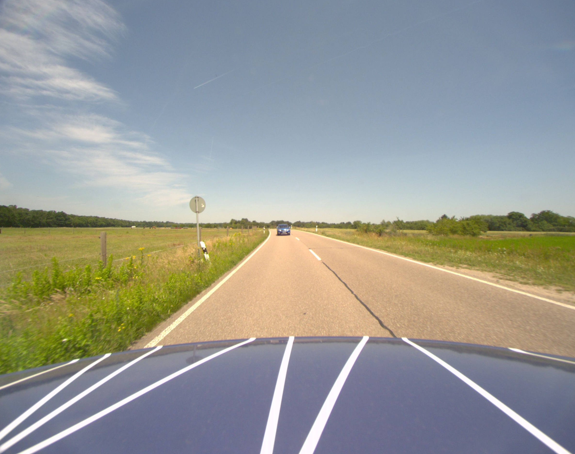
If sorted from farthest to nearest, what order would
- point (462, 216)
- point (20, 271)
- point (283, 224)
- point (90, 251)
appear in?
1. point (462, 216)
2. point (283, 224)
3. point (90, 251)
4. point (20, 271)

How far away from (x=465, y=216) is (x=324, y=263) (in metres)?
47.6

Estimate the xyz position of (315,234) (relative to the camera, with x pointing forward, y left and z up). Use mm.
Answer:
(30268, -3854, -1067)

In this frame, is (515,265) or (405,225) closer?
(515,265)

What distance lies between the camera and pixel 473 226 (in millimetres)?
37762

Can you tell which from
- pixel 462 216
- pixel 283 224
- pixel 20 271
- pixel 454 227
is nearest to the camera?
pixel 20 271

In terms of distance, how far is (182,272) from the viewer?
7.00 m

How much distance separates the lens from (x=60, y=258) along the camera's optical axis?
1179cm

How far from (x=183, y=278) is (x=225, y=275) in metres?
1.56

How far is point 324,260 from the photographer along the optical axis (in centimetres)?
976

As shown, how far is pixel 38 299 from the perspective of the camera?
4.19m

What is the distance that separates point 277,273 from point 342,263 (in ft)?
9.39

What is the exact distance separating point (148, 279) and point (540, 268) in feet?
38.7

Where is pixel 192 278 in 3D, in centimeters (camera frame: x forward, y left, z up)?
(600, 256, -139)

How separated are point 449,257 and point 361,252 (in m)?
3.87

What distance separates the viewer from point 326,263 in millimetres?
8931

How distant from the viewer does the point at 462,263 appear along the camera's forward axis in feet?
24.7

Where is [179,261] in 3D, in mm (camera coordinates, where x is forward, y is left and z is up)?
(8193, 3963, -1263)

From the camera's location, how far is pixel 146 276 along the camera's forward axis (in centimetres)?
648

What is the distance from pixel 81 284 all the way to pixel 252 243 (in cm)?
1212

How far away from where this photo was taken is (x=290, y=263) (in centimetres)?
933

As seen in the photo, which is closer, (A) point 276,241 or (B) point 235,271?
(B) point 235,271

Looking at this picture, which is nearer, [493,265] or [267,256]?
[493,265]
